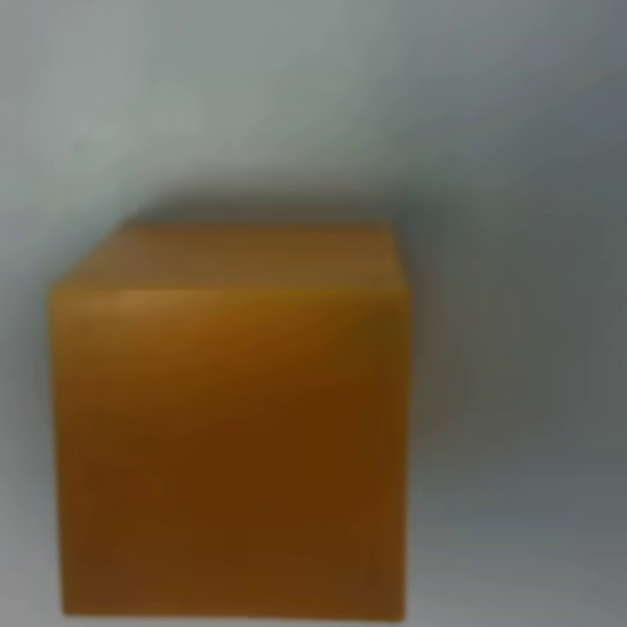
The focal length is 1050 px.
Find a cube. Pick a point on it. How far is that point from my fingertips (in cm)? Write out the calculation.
Where the fingertips would meet: at (273, 527), depth ≈ 12.0 cm
Cube: at (233, 421), depth ≈ 11.8 cm
Ahead = object depth − fingertip depth = 11.8 − 12.0 = -0.2 cm
Right of the fingertips ≈ -0.5 cm
Down from the fingertips ≈ -1.2 cm
Straight-line distance = √(ahead² + right² + down²) = √((-0.2)² + (-0.5)² + (-1.2)²) = 1.3 cm
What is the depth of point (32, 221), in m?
0.149
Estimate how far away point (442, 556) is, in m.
0.152
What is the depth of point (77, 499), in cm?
12.1
